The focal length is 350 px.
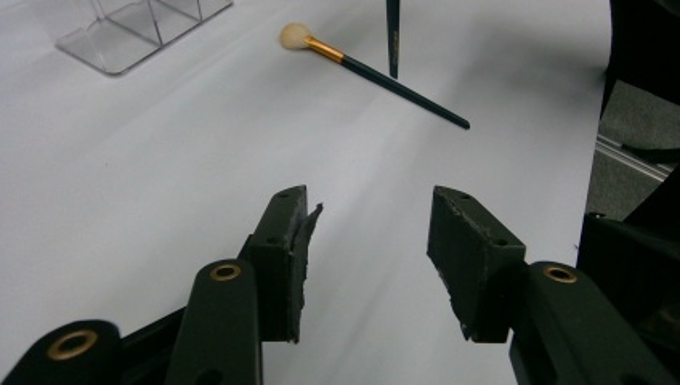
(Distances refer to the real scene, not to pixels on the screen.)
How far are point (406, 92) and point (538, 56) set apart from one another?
0.157 m

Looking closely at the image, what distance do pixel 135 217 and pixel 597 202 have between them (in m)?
1.313

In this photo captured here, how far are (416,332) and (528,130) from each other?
0.183 m

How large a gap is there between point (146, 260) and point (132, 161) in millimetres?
64

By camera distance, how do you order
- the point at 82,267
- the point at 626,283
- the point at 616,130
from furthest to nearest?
the point at 616,130 → the point at 626,283 → the point at 82,267

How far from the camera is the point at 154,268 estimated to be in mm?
170

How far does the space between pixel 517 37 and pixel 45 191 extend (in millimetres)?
390

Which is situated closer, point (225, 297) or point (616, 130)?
point (225, 297)

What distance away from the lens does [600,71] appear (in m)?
0.325

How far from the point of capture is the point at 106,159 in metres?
0.199

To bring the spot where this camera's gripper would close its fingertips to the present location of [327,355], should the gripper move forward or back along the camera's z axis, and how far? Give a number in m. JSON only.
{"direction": "forward", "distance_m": 0.048}

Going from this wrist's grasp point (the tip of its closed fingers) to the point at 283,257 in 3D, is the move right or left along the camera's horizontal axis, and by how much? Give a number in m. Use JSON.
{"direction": "left", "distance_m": 0.022}

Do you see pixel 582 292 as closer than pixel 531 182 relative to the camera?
Yes

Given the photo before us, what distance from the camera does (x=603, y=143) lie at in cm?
127.1

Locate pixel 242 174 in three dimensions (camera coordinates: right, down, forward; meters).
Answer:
(-0.058, -0.011, 0.207)

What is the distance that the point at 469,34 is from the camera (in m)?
0.324

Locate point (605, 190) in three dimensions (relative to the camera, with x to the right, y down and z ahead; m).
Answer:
(0.878, -0.009, 1.143)

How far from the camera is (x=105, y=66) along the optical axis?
9.20 inches

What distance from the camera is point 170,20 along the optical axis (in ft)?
0.814

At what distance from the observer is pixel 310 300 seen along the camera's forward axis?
0.569 feet

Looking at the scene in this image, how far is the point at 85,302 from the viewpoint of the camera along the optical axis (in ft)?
0.517

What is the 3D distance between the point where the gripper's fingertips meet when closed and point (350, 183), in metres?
0.102

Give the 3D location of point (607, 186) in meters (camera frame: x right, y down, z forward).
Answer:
(0.888, -0.019, 1.149)

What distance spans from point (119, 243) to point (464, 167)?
0.209 metres

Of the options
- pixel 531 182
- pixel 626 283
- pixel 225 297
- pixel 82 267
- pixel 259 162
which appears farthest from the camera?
pixel 626 283

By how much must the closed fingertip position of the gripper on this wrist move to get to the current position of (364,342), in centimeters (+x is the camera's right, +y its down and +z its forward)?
(0.2, 6.4, 5.3)

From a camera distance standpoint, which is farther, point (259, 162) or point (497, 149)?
point (497, 149)
